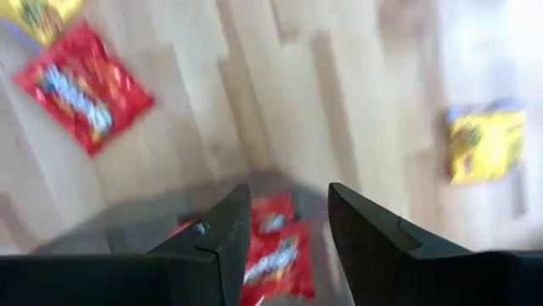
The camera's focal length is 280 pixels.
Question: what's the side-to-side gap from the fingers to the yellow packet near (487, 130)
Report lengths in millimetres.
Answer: Right: 191 mm.

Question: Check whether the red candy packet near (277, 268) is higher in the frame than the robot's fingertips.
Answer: No.

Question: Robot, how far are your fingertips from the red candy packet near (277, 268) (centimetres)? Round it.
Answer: 16 cm.

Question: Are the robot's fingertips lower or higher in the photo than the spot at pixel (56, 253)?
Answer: Higher.

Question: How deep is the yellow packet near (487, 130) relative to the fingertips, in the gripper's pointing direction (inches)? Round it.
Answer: 6 in.

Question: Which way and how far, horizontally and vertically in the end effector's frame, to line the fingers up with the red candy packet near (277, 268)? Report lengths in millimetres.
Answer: Left: 4 mm, then down: 125 mm.

